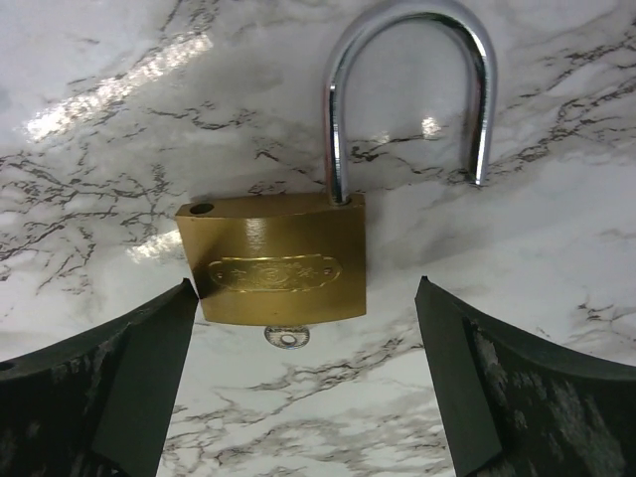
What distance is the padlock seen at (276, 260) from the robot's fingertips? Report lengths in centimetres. 1.8 cm.
